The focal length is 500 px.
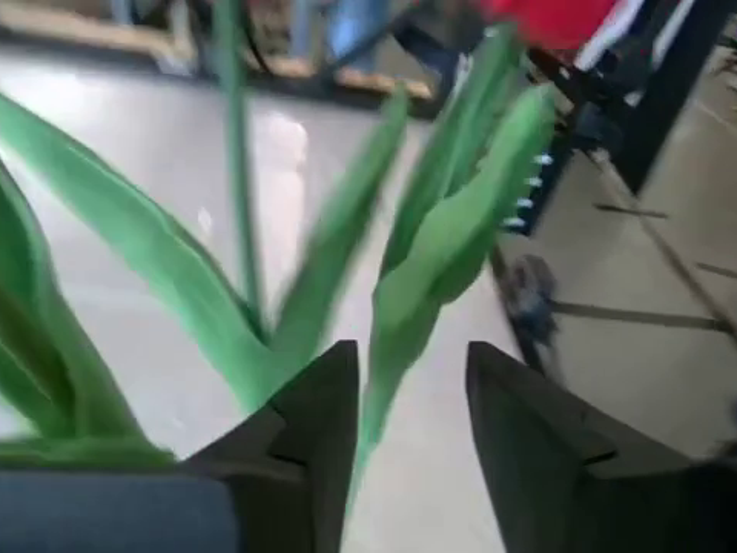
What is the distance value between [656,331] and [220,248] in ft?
6.205

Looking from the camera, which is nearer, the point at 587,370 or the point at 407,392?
the point at 407,392

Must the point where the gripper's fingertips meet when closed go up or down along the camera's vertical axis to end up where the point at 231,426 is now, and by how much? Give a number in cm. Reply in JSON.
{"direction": "down", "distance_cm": 8.4}

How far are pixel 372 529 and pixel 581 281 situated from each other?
1946mm

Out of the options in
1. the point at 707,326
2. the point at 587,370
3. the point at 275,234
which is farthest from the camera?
the point at 707,326

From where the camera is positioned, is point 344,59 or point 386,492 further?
point 344,59

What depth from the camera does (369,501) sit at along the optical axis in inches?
12.72

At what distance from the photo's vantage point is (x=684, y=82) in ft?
7.205

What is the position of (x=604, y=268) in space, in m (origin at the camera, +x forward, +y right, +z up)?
(2.158, 1.030, 0.037)

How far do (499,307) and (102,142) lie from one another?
0.494 meters

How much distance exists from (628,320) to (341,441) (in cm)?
209.0

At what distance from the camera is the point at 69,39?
2.531ft

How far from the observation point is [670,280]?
2.184 m

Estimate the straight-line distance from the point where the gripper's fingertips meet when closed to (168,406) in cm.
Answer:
29.1

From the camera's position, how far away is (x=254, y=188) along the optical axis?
573mm

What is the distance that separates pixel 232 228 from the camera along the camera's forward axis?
511 millimetres

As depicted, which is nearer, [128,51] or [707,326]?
[128,51]

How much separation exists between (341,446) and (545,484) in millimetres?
31

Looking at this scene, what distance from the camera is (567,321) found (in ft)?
6.008

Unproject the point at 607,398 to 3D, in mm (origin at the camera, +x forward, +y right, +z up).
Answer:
(1572, 763, -390)

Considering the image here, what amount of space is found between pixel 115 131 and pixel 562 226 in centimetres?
214.7

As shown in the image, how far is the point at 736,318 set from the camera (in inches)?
80.70

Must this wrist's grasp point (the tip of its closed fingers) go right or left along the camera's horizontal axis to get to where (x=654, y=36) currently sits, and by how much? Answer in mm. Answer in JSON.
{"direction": "right", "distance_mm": 403}

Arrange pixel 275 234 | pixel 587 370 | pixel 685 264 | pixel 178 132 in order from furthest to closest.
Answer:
pixel 685 264 > pixel 587 370 > pixel 178 132 > pixel 275 234

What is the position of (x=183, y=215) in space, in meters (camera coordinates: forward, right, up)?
(0.512, -0.190, 0.062)

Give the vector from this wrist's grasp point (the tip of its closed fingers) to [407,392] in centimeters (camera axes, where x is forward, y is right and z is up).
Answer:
(28.6, 2.0, -7.2)

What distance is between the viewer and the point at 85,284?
1.366 feet
